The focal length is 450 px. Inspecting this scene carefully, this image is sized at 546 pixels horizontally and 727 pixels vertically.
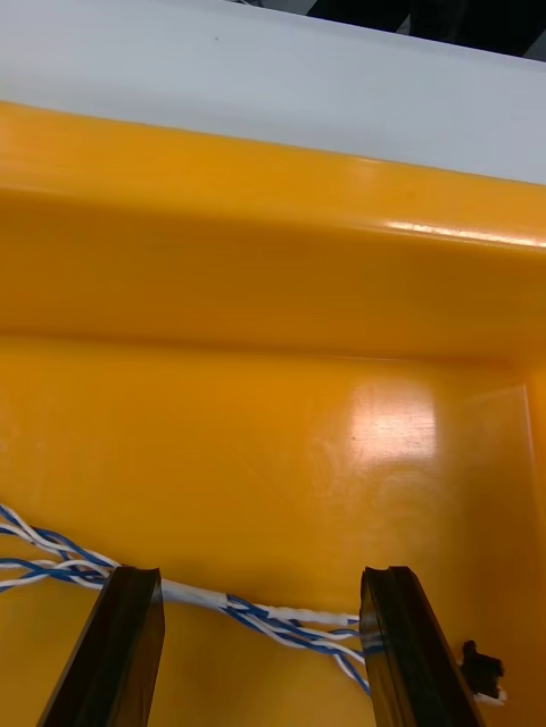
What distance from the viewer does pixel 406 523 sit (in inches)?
5.24

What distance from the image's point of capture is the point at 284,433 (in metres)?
0.131

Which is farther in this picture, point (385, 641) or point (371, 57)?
point (371, 57)

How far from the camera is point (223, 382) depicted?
0.131 m

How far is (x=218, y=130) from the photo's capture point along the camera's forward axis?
6.10 inches

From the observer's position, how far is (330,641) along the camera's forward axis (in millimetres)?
120

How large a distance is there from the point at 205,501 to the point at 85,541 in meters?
0.032

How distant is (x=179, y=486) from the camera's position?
123 millimetres

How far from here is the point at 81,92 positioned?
0.485ft

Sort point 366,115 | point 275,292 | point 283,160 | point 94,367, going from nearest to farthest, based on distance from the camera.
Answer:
point 283,160 < point 275,292 < point 94,367 < point 366,115

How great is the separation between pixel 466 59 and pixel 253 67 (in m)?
0.093

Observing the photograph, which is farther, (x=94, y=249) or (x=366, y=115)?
(x=366, y=115)

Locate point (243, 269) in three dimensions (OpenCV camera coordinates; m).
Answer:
(-0.004, -0.018, 0.088)

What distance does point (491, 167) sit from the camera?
0.175 metres

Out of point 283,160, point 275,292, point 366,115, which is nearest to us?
point 283,160

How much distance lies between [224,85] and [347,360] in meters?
0.108

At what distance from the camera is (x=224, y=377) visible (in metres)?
0.131

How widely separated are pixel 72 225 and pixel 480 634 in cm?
15.1

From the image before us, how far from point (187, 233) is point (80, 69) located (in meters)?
0.117

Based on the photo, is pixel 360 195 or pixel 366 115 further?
pixel 366 115

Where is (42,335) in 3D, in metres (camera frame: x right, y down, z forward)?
(-0.061, -0.008, 0.123)

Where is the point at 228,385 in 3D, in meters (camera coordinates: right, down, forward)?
(-0.010, 0.007, 0.131)

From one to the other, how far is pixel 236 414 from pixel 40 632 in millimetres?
73
